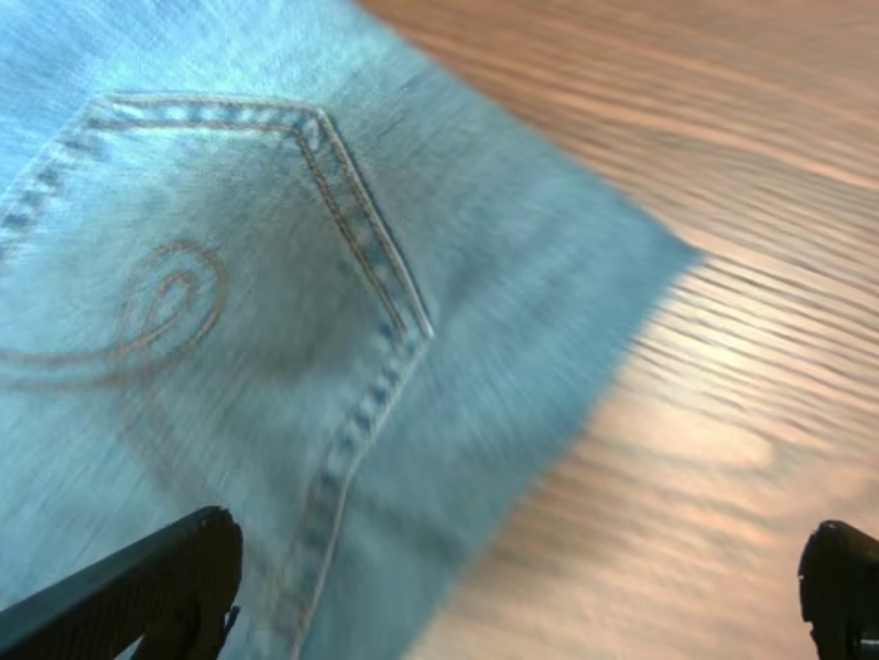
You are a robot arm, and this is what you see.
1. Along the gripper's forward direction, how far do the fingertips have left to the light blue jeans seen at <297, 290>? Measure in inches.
2.3 in.
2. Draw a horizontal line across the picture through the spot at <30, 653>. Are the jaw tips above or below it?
Above.
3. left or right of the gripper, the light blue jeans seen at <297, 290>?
Left.
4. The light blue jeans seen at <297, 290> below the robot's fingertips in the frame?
No.
